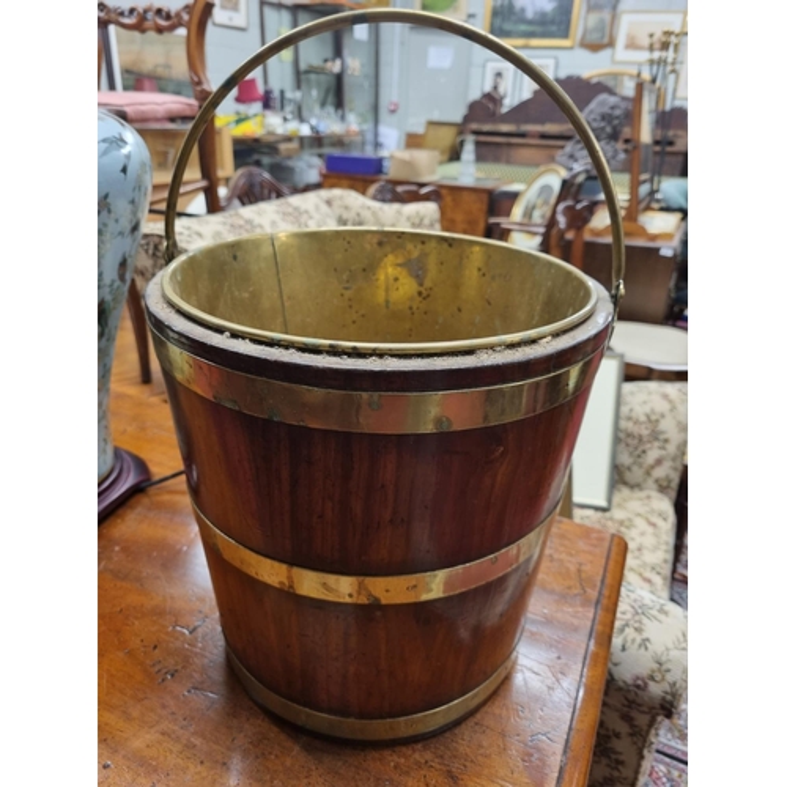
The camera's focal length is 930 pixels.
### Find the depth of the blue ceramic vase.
about 87.9 cm

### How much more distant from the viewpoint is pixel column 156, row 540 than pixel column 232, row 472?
about 23.1 cm

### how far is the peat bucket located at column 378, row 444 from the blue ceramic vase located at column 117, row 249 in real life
about 38.0 cm

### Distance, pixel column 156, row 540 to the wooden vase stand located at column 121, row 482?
about 8.5 cm

